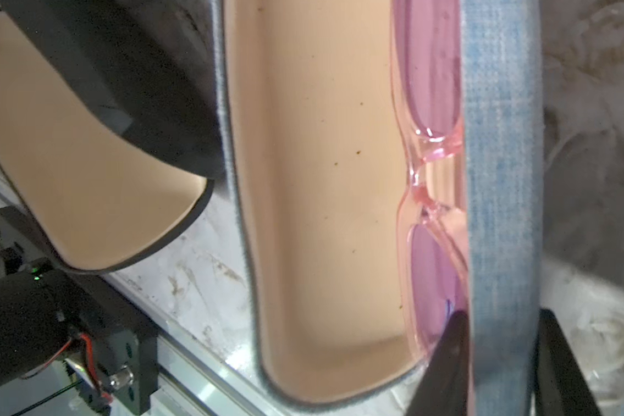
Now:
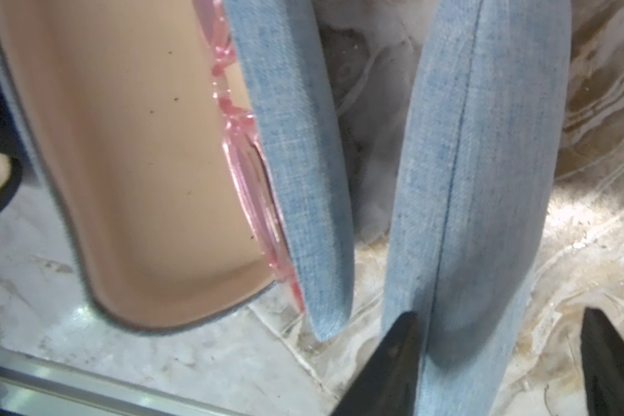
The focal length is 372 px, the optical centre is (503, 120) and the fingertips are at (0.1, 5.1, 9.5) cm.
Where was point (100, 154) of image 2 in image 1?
[287, 207]
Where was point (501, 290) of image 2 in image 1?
out of view
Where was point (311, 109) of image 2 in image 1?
[532, 259]
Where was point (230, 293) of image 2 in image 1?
[375, 371]
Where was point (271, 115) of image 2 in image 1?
[490, 266]
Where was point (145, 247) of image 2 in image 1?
[308, 308]
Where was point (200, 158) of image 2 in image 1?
[370, 216]
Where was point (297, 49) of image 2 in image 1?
[533, 185]
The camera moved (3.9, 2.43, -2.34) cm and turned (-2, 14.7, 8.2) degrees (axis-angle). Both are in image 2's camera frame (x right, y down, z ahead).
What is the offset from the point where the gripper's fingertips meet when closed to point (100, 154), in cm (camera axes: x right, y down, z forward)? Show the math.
In image 1: (287, 207)
Lens distortion: small
Without the rotation = (287, 207) rotated by (2, -14.7, -8.2) degrees = (155, 254)
Disparity in y = 254 - 154 = 100 px
Pixels from centre = 254 - 120 = 134 px
Depth = (focal length * move down - pixels from centre * move ahead) / disparity = (372 * 2.43 - 134 * (-2.34)) / 100 = (903.96 - (-313.56)) / 100 = 1217.52 / 100 = 12.2 cm
Right of the camera = (x - centre x) * depth / focal length = (100 - 503) * 12.2 / 372 = -13.2 cm
Down from the camera = (y - centre y) * depth / focal length = (154 - 120) * 12.2 / 372 = 1.1 cm
Offset = (right, down, depth) - fingertips = (-13.2, 1.1, 12.2) - (0.1, 5.1, 9.5) = (-13.3, -4.0, 2.7) cm
Between the fingers? no
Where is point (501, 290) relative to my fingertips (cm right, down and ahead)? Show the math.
In image 1: out of view, so can't triangulate
Depth: about 9.4 cm
Right of the camera: about 0.0 cm
Down from the camera: about 4.0 cm
Offset = (right, down, depth) - fingertips = (0.0, 4.0, 9.4) - (0.1, 5.1, 9.5) = (-0.1, -1.1, -0.1) cm
Between the fingers? maybe
